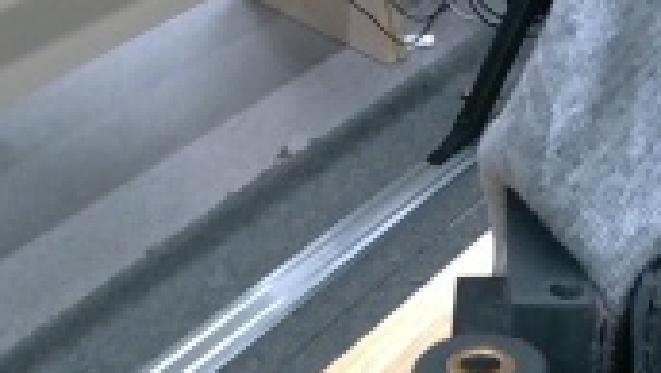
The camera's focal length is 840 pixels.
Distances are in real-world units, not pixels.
Operator: what is distance between the spot at pixel x=36, y=48 and the spot at pixel x=317, y=98
Robot: 1.8 ft
Operator: Estimate the camera's range to the spot at pixel x=36, y=48.
Robot: 4.3 ft
Operator: Where along the depth axis is the spot at pixel x=317, y=98, counting from the camera?
Robot: 5.6 ft
